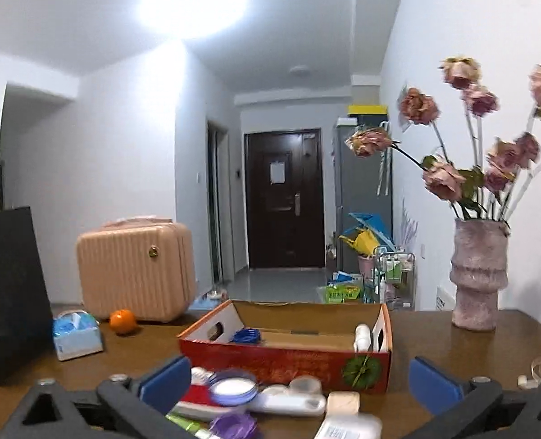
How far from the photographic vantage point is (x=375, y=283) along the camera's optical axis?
240.8cm

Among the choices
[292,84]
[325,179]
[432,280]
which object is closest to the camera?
[432,280]

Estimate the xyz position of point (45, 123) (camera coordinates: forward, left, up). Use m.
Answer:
(3.308, 2.742, 1.296)

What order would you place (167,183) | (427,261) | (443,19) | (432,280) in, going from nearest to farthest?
(443,19)
(432,280)
(427,261)
(167,183)

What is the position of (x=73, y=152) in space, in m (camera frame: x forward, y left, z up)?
(3.223, 2.177, 0.822)

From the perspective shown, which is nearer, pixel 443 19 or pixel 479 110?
pixel 479 110

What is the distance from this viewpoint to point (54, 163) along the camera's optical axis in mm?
3280

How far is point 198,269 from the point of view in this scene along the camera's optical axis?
3.541 metres

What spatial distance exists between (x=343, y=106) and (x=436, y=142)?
3.511 meters

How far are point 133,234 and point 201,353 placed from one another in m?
0.391

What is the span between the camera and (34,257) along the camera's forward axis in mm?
640

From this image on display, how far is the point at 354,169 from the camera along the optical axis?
10.486 ft

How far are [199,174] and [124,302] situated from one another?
300.5cm

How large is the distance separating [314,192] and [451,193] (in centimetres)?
455.4

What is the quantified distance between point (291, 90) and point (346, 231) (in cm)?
264.7

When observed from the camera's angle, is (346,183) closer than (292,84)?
Yes

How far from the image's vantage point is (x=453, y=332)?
0.608 m

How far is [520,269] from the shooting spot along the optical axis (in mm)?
729

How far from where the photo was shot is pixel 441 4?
46.81 inches

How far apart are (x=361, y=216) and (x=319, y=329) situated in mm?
2355

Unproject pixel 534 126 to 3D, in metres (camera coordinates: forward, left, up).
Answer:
(0.638, -0.652, 0.274)

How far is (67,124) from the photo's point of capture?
3.241m

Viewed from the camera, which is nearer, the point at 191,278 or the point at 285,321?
the point at 285,321
